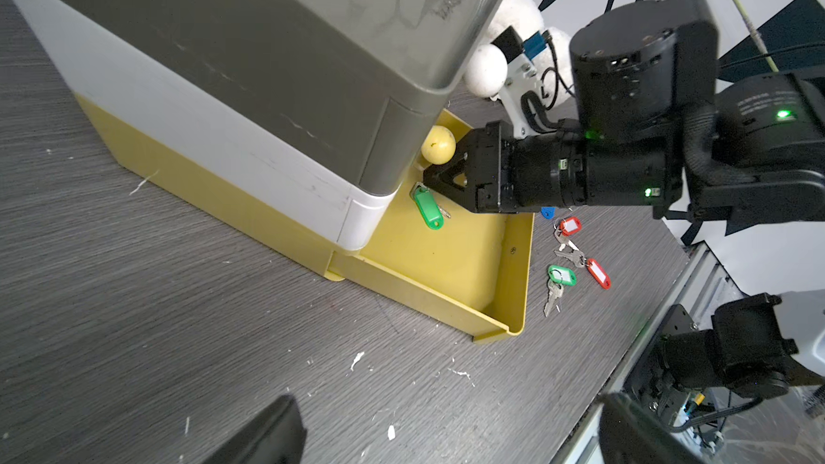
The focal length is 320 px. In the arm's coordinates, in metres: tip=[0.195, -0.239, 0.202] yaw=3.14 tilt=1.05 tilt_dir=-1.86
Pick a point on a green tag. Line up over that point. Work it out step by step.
Green tag: at (434, 213)
Spot straight below the gripper: (338, 421)
Error right in the picture ~ 0.071 m
Error up in the picture ~ 0.188 m
Picture right, in the arm's axes = (cos(yaw), sin(yaw)) = (cos(3.14), sin(3.14)) = (-1.000, 0.002)
Picture up, in the arm's axes = (-sin(yaw), cos(yaw)) = (-0.002, -1.000)
Move = error right * picture right + error up * picture up = 0.071 * (-1.000, 0.002) + 0.188 * (-0.002, -1.000) = (-0.071, -0.188) m
Target = tip + move = (0.195, -0.239) + (-0.071, -0.188) = (0.124, -0.427) m
Distance to move = sqrt((-0.071)**2 + (-0.188)**2) = 0.201 m
Lined up before the move (within 0.02 m)? 0.201 >= 0.02, so no
